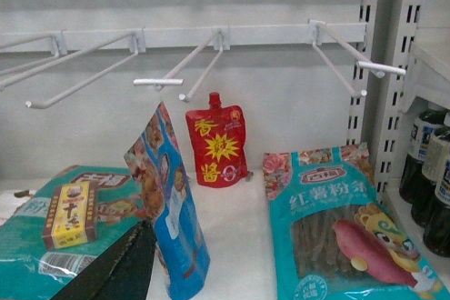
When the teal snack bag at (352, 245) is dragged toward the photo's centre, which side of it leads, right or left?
Left.
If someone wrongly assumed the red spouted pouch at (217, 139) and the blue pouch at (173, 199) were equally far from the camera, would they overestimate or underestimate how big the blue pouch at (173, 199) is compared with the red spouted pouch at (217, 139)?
Overestimate.
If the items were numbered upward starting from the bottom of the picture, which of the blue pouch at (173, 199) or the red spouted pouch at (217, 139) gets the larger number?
The red spouted pouch.
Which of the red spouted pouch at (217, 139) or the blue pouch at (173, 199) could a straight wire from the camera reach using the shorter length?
The blue pouch.
